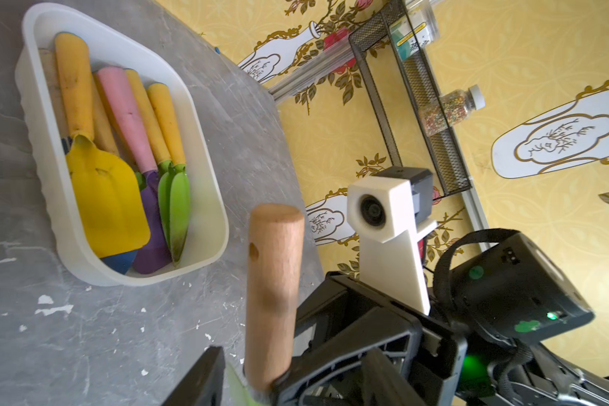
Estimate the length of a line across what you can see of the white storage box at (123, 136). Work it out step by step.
Actual size ≈ 16.9 cm
Opposite edges: (35, 159), (197, 117)
Size in the image = √((197 − 35)² + (159 − 117)²) = 167 px
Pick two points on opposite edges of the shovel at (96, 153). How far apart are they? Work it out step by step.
Actual size ≈ 19.6 cm
Opposite edges: (65, 32), (122, 253)
Size in the image = √((122 − 65)² + (253 − 32)²) = 228 px
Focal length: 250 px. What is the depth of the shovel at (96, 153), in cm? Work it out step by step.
Depth = focal length × actual size / size in the image = 250 × 19.6 / 228 = 21.5 cm
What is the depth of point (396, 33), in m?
0.576
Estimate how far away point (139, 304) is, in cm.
26.4
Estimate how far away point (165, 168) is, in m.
0.288
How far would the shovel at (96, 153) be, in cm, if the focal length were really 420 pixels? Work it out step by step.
Depth = focal length × actual size / size in the image = 420 × 19.6 / 228 = 36.1 cm
